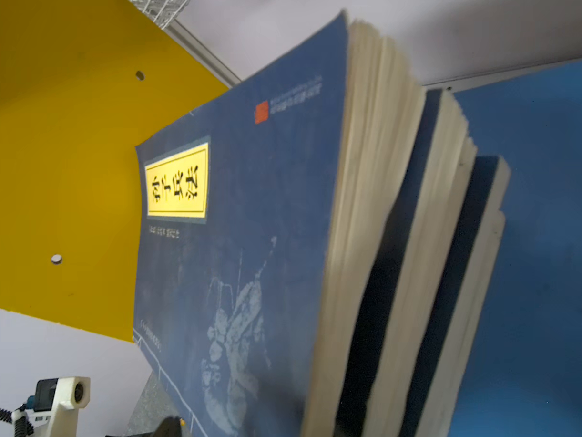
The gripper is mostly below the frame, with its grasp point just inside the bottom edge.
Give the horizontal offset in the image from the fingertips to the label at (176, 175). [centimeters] It's 3.5 cm to the left.
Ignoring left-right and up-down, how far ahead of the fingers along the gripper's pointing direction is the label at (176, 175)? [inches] I'd say 4.0 in.
